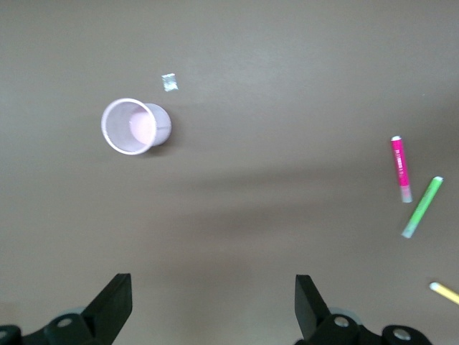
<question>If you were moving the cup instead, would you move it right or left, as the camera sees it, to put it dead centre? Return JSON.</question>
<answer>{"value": "right"}</answer>
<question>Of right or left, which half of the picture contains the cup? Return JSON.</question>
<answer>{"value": "left"}</answer>
